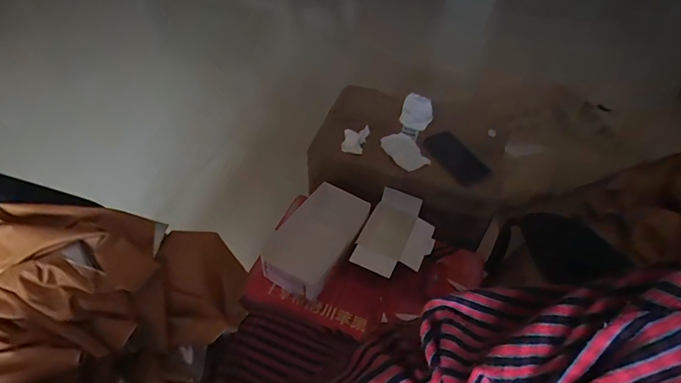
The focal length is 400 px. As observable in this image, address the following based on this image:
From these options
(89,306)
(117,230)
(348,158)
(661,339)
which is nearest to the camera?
(661,339)

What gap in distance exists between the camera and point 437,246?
938 mm

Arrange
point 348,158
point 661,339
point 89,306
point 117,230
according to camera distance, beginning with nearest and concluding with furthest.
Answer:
point 661,339 < point 89,306 < point 117,230 < point 348,158

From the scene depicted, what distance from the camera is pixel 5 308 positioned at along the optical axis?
42.3cm

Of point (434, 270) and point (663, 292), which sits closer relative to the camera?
point (663, 292)

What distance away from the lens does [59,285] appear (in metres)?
0.418

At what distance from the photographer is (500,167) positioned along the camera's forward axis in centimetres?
138.4

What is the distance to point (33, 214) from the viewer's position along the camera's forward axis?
44.5 centimetres

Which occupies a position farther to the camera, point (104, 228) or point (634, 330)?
point (104, 228)

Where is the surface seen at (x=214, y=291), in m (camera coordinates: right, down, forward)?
(-0.149, 0.118, 0.470)

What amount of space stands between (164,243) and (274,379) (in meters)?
0.204

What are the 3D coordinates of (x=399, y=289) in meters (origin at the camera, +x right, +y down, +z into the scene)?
(0.119, 0.199, 0.805)

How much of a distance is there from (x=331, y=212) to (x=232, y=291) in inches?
17.75

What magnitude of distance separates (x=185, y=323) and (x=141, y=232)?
0.120 meters

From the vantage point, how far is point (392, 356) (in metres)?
0.301

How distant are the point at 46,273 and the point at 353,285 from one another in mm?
527

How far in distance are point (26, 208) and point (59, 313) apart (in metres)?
0.131

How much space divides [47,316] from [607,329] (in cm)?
48.6

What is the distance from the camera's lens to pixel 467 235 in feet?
2.931

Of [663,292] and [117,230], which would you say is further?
[117,230]

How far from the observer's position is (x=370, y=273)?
31.46 inches

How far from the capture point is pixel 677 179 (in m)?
1.051

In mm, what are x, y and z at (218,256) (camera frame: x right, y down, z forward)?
(-152, 81, 492)
